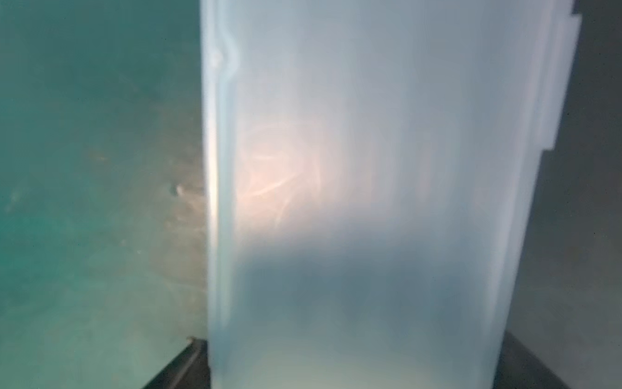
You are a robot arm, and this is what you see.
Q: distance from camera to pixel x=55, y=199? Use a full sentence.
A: The distance from the camera to pixel x=55, y=199 is 10 centimeters.
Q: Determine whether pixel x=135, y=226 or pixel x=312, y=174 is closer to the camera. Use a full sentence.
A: Looking at pixel x=135, y=226 and pixel x=312, y=174, the camera sits closer to pixel x=312, y=174.
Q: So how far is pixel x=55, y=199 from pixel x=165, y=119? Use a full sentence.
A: distance from pixel x=55, y=199 to pixel x=165, y=119 is roughly 5 centimeters
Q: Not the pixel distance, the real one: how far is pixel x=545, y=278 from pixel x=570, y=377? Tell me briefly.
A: Straight-line distance, pixel x=545, y=278 to pixel x=570, y=377: 3 centimeters.
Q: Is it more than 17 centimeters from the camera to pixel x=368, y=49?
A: no
